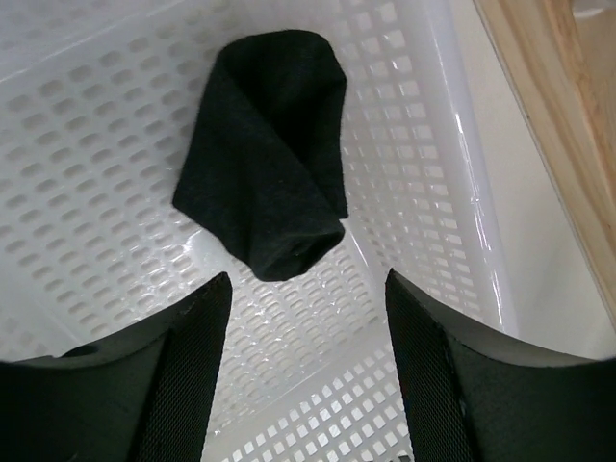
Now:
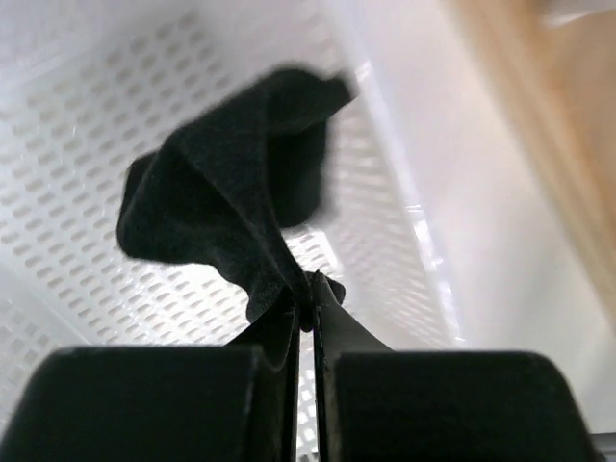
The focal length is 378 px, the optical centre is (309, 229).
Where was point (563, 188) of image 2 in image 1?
[575, 180]
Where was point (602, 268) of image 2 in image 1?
[607, 261]
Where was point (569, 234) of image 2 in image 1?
[576, 228]
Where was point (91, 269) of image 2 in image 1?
[96, 268]
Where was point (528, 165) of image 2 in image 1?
[541, 157]
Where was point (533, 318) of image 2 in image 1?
[542, 313]
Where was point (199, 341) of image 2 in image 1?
hidden
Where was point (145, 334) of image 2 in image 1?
hidden
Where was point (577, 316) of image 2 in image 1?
[582, 311]
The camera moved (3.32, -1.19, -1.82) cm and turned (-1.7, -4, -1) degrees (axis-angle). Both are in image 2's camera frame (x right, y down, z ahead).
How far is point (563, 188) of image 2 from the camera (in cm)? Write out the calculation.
Same point in image 1: (575, 180)
Lens distortion: small
Without the rotation = (575, 180) rotated by (1.7, 4, 1) degrees = (619, 171)
Parallax in x = 619 - 563 = 56 px
Pixels from centre = 619 - 309 = 310 px
Depth = (focal length * move right - pixels from centre * move ahead) / parallax = (378 * 3.32 - 310 * (-1.82)) / 56 = (1254.96 - (-564.2)) / 56 = 1819.16 / 56 = 32.5 cm
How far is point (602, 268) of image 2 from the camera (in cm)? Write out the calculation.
Same point in image 1: (607, 261)
Lens distortion: too large to triangulate
Estimated depth: about 37.8 cm
